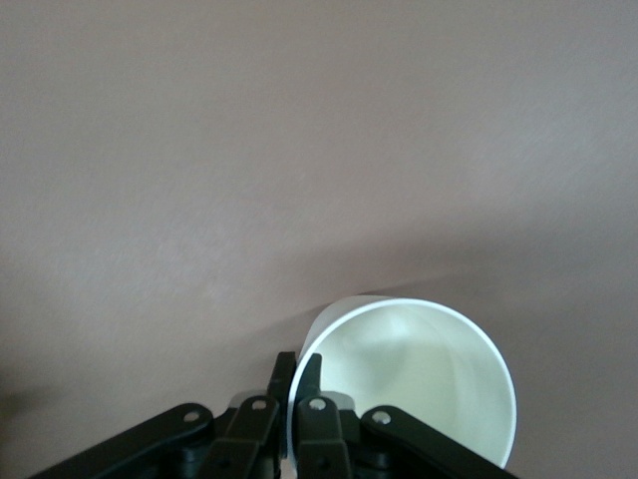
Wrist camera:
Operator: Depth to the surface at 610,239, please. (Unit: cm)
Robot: ~21.3 centimetres
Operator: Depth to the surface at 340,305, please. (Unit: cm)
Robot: ~19.0 centimetres
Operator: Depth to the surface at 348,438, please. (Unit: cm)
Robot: ~10.8 centimetres
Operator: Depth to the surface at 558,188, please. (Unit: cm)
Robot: ~21.5 centimetres
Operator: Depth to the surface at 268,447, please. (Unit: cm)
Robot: ~10.3 centimetres
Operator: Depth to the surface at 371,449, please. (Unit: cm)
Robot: ~10.7 centimetres
